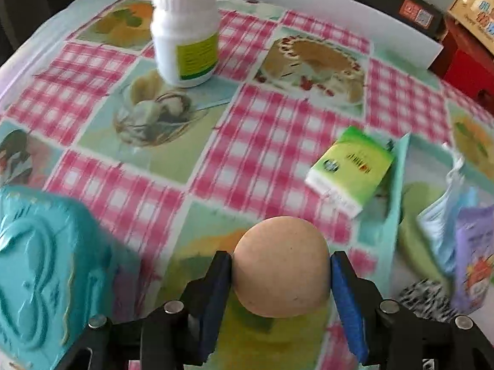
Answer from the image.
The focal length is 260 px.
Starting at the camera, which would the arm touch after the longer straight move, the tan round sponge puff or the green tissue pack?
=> The green tissue pack
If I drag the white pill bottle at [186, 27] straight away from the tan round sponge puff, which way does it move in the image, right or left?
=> Left
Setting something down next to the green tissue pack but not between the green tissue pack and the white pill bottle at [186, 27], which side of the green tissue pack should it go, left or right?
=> Right
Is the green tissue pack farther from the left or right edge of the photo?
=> Left
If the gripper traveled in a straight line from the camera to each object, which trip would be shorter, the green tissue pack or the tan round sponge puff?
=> The tan round sponge puff
